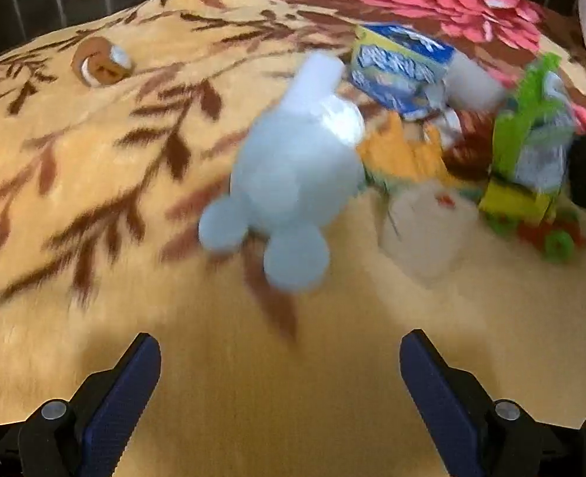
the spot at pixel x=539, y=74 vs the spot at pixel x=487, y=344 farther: the spot at pixel x=539, y=74
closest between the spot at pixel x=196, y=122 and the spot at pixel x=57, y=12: the spot at pixel x=196, y=122
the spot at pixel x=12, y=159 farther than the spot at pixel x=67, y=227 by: 31 millimeters
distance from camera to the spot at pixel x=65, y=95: 279 millimeters
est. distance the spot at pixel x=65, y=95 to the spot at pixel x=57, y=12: 484 millimeters
